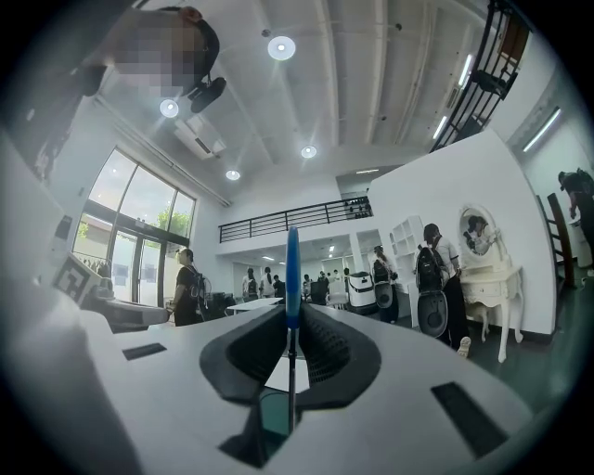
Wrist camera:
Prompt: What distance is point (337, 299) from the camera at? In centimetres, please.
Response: 332.2 cm.

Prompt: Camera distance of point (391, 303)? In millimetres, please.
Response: 2082 mm.

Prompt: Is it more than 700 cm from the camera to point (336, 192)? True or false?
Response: False.

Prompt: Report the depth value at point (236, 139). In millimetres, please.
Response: 4257 mm.

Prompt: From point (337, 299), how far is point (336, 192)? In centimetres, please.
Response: 357.7 cm.

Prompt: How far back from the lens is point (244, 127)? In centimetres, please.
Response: 390.8 cm.

